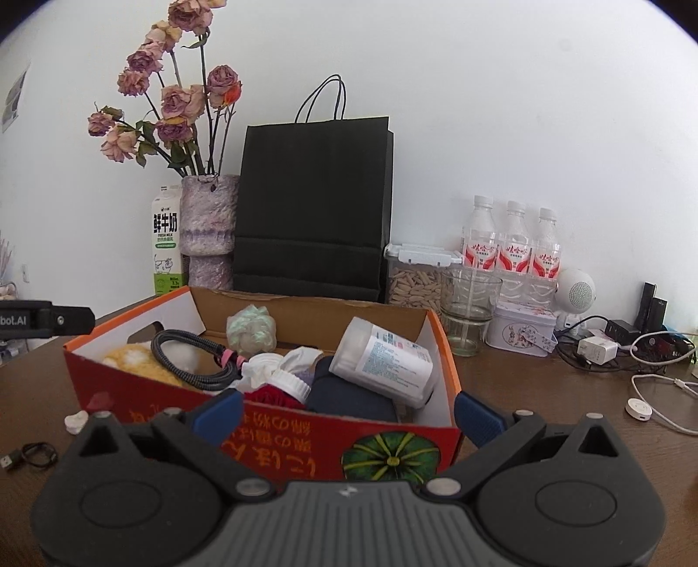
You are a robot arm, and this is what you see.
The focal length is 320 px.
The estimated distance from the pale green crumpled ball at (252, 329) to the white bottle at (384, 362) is 18.3 cm.
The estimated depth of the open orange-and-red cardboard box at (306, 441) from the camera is 18.2 cm.
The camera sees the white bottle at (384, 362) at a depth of 24.9 cm.
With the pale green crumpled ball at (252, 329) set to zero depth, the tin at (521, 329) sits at 7.3 cm.
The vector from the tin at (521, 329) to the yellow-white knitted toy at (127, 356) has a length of 49.7 cm.
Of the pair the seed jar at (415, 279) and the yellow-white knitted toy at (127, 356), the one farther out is the seed jar.
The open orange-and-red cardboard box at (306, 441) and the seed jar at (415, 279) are 35.0 cm apart.
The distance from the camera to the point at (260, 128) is 47.4 cm.
